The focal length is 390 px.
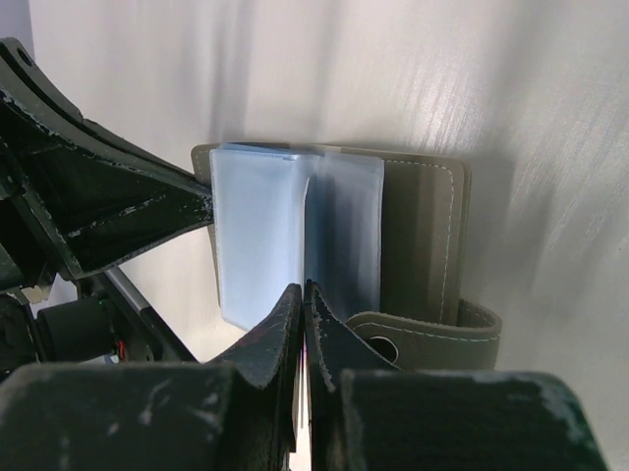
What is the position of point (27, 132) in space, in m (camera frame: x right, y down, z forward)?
(-0.114, -0.042, 0.151)

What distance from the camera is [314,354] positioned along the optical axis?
3.25 inches

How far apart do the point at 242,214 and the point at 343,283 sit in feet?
0.21

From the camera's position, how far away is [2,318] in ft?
1.05

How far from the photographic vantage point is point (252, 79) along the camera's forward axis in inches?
7.69

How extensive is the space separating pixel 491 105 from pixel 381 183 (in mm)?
41

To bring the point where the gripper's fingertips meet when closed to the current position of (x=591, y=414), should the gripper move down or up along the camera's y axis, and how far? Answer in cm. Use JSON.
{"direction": "down", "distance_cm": 3.2}

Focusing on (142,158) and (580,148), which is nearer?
(580,148)

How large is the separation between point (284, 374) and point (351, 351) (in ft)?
0.07

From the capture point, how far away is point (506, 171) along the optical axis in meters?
0.12

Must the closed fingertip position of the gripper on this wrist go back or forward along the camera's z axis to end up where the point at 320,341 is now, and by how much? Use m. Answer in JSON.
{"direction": "back", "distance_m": 0.059}

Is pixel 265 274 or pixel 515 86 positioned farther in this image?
pixel 265 274

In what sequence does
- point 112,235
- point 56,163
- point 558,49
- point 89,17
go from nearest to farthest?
1. point 558,49
2. point 56,163
3. point 112,235
4. point 89,17

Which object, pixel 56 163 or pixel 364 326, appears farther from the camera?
pixel 56 163

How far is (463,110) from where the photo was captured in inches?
4.91

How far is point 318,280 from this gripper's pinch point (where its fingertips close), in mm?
11

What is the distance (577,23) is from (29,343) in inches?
16.51

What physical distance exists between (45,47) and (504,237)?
0.53m

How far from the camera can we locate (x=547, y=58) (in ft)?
0.35

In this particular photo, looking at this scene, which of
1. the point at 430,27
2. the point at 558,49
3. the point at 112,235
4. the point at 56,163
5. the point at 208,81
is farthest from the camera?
the point at 208,81

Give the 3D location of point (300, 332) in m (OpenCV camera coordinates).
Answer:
(-0.004, 0.026, 0.105)

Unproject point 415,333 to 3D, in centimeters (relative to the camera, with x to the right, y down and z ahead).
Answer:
(3.1, 2.9, 11.8)

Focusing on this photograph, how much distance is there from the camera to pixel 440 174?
12.4cm

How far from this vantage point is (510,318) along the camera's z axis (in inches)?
4.95

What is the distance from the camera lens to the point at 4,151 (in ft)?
0.48

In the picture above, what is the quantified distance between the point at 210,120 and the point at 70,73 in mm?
269

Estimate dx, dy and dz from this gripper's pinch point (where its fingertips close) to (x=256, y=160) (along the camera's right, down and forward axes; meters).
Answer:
(-0.022, -0.055, 0.022)
